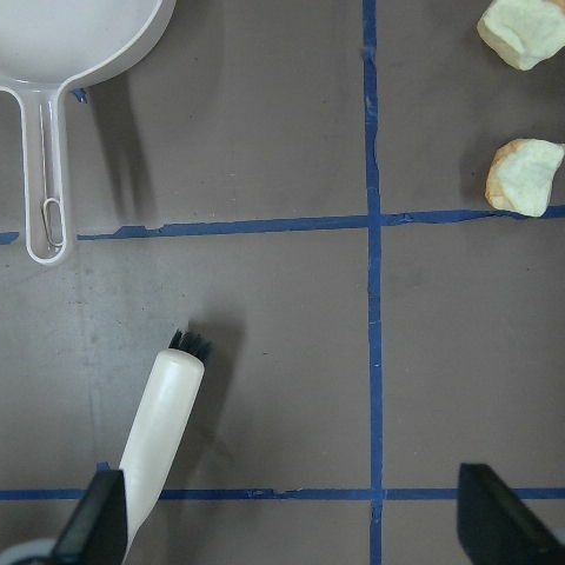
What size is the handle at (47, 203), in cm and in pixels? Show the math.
Real size ≈ 12.8 cm
Endpoints: (40, 91), (52, 265)
Size in the image = √((52 − 40)² + (265 − 91)²) = 174 px
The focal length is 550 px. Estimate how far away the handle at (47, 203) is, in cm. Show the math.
Distance from the camera = focal length × real size / size in the image = 550 × 12.8 / 174 = 40.5 cm
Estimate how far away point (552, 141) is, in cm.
42.4
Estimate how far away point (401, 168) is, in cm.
43.7
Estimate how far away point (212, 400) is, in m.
0.480
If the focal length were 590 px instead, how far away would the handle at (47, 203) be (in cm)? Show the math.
Distance from the camera = focal length × real size / size in the image = 590 × 12.8 / 174 = 43.4 cm
